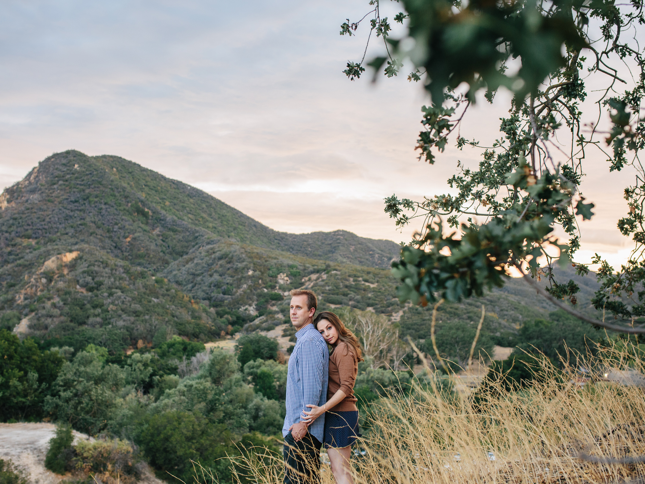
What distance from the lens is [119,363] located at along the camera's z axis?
68.8ft

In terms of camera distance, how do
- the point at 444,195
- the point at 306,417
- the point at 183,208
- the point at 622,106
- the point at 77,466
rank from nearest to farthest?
the point at 622,106 → the point at 306,417 → the point at 444,195 → the point at 77,466 → the point at 183,208

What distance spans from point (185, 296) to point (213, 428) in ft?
81.3

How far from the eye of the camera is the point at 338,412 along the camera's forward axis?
269cm

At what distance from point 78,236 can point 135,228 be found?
7.00 meters

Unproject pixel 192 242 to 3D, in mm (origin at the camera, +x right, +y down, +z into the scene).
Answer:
(-16625, 55, 50425)

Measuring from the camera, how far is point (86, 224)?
4426 centimetres

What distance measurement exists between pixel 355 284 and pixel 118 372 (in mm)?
22896

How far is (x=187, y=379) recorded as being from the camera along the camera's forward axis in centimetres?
1603

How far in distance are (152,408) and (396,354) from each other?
13.6 metres

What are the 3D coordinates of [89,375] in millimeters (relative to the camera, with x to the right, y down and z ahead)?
(-8845, 5068, 14933)

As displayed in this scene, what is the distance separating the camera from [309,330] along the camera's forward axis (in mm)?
2755

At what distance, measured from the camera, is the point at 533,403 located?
11.0ft

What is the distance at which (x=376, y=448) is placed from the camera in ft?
10.3

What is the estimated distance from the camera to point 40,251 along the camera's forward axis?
34.8 meters

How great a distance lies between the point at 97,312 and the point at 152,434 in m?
19.4

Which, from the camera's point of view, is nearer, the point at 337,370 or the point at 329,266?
the point at 337,370

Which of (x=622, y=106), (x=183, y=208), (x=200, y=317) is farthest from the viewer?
(x=183, y=208)

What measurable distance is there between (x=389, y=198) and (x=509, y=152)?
1.17 m

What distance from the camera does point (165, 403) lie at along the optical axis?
12.7 meters

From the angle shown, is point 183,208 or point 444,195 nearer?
point 444,195

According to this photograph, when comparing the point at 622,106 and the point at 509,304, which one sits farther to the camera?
the point at 509,304

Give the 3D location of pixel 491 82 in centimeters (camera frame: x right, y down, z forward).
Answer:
(33, -31, 78)
